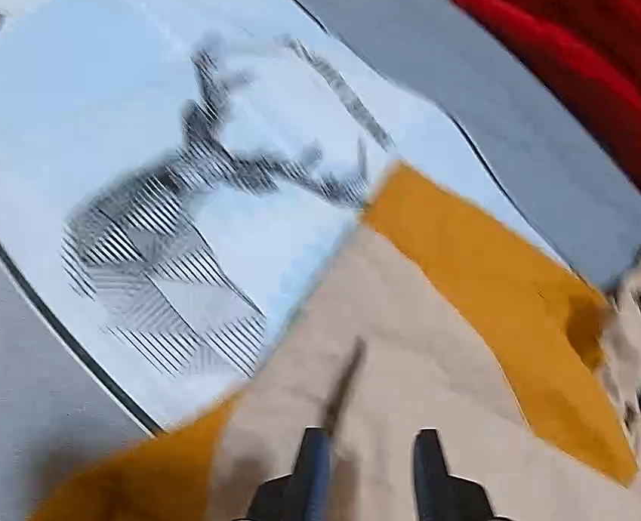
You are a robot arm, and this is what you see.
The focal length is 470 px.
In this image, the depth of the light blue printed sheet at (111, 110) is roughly 9.8 inches.
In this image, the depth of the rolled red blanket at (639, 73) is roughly 16.7 inches.
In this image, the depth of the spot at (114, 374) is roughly 7.5 inches.
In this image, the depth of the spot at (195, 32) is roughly 12.0 inches.
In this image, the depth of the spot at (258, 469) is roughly 6.8 inches.
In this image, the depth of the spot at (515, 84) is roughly 18.4 inches.
